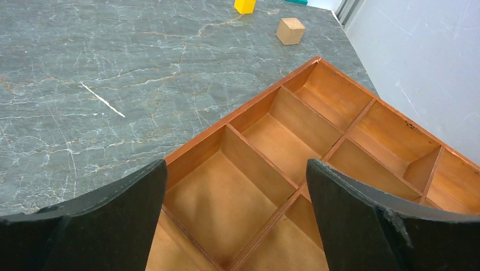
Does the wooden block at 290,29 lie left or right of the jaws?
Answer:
I'd say right.
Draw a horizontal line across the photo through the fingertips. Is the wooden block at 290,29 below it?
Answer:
No.
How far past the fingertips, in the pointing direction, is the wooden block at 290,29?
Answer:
Still 27.7 centimeters.
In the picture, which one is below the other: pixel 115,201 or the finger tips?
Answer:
In the picture, pixel 115,201 is below the finger tips.
